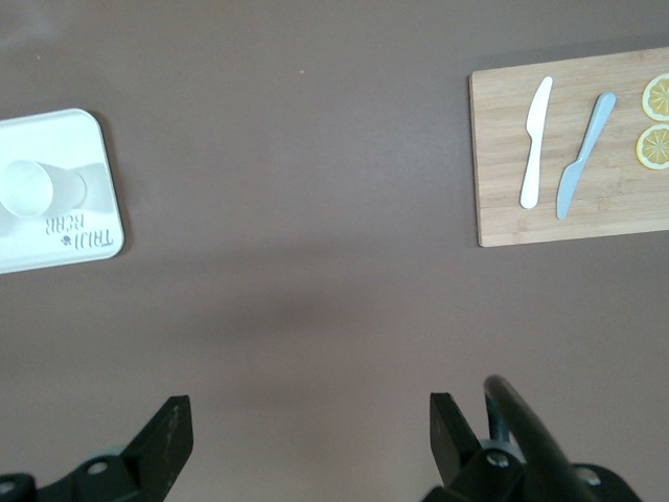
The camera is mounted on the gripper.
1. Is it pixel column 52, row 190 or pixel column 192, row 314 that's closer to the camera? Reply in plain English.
Looks like pixel column 52, row 190.
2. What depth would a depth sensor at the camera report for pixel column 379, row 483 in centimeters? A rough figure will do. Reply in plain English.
The camera is 65 cm from pixel column 379, row 483.
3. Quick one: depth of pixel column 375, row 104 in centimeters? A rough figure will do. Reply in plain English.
Maybe 56 cm.
